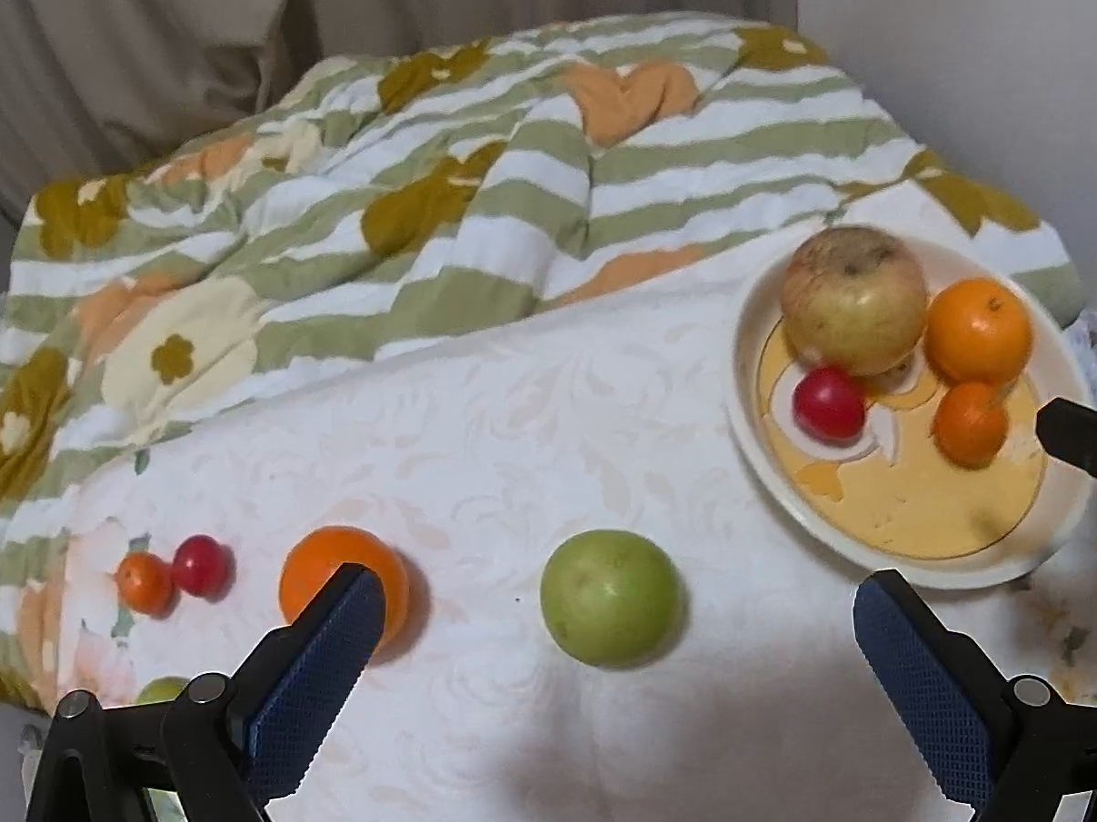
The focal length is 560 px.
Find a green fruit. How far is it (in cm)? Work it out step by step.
Pixel: (608, 586)
Edge pixels: (540, 597), (681, 597)
Size in pixels = 681 - 540 = 141 px
Real size ≈ 5.0 cm
Depth = focal length * real size / size in pixels = 560 * 5.0 / 141 = 19.9 cm
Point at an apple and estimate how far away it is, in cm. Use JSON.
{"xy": [855, 295], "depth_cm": 21.7}
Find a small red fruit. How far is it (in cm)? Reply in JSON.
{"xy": [825, 398], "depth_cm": 23.2}
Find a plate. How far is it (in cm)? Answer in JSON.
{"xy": [1052, 373], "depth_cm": 23.6}
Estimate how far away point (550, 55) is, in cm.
83.8
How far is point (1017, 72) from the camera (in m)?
0.552
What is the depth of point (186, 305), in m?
0.551
